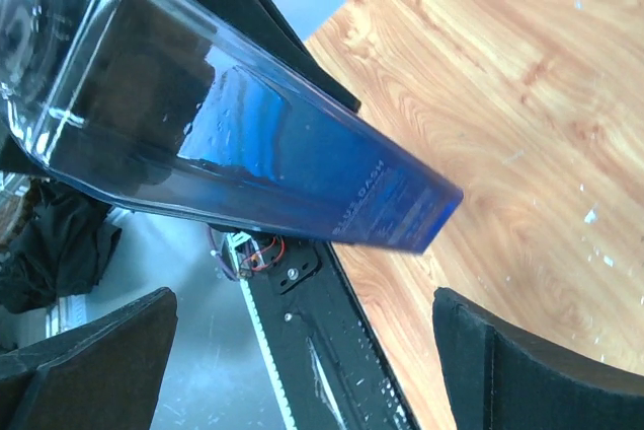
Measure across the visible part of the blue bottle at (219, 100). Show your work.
Physical size ≈ 5.5 cm
Edge pixels: (199, 219), (232, 27)
Apparent size = √((232 − 199)² + (219 − 27)²) = 195 px
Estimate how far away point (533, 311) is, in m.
0.38
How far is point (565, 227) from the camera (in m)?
0.38
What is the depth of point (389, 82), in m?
0.55
